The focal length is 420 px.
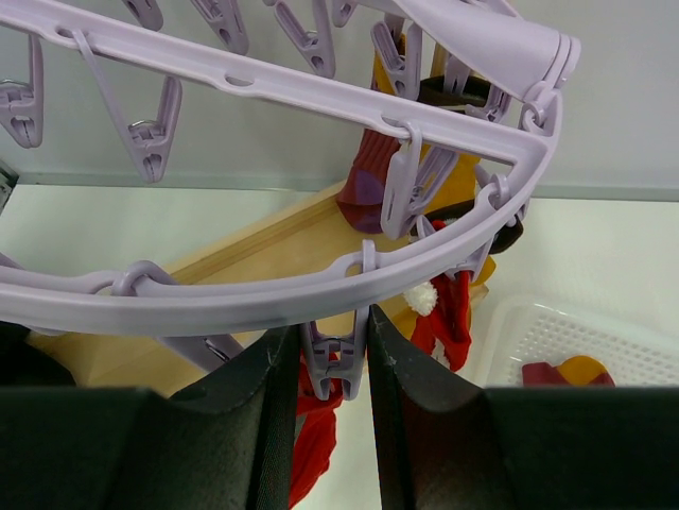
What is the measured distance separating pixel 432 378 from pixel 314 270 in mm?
494

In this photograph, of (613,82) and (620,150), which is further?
(620,150)

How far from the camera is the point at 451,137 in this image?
0.15 metres

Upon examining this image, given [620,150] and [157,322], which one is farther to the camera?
[620,150]

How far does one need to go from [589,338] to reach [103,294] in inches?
18.82

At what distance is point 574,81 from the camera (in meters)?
0.48

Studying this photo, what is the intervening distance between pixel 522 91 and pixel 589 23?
0.34 meters

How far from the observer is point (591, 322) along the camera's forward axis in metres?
0.43

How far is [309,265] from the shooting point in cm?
57.9

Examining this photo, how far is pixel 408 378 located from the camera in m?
0.08

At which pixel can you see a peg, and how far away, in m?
(335, 363), 0.147 m

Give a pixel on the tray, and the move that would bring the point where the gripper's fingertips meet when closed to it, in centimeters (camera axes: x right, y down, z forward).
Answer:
(637,340), offset (30.8, 6.5, 27.0)

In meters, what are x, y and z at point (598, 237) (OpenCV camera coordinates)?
(0.374, -0.027, 0.589)

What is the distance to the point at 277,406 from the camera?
0.264 feet

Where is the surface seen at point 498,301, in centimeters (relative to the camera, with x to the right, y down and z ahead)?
(21.3, 6.0, 55.0)

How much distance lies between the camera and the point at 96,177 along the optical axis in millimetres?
674

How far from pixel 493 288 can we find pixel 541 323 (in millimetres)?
112

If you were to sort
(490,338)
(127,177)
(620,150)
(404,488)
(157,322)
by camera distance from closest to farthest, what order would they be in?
(404,488) < (157,322) < (490,338) < (620,150) < (127,177)

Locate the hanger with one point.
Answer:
(266,303)

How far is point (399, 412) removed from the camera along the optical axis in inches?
2.71
